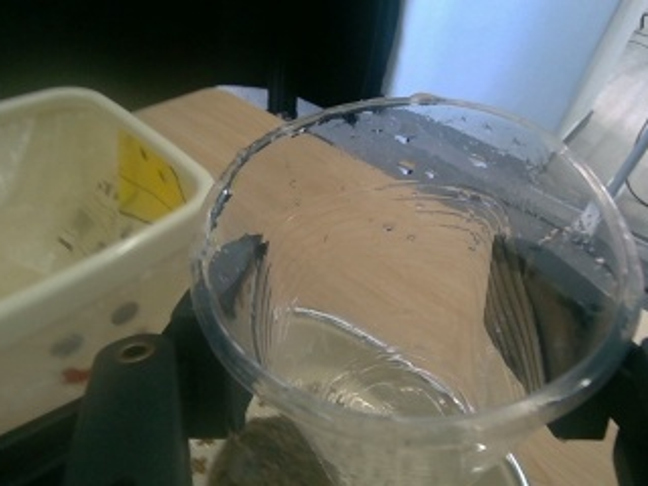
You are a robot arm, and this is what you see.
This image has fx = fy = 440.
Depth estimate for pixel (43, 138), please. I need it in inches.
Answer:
About 10.8 in
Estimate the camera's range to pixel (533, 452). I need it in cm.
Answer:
About 28.9 cm
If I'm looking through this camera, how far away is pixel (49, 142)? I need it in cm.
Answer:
About 27.8 cm
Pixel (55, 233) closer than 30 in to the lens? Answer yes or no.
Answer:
Yes
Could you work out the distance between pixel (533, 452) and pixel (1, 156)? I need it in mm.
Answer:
About 383 mm
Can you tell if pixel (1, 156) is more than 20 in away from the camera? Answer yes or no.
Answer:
No
